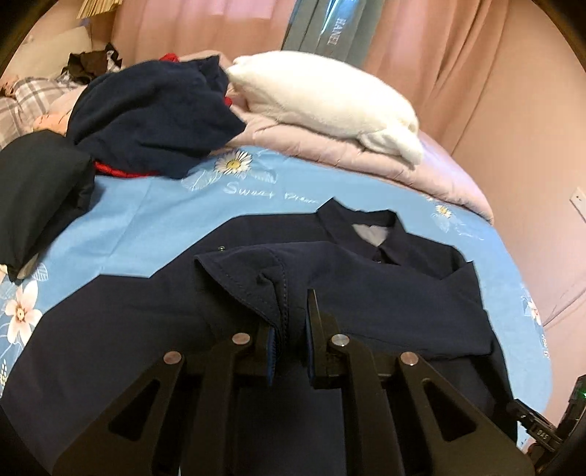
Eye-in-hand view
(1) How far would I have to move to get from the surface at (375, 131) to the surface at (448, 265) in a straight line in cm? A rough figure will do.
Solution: About 36 cm.
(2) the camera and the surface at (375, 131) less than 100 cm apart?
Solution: Yes.
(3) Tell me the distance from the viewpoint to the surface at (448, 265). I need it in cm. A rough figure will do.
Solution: About 37 cm.
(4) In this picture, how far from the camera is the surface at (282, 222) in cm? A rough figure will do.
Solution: About 34 cm.
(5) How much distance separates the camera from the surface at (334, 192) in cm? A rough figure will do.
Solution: About 46 cm.
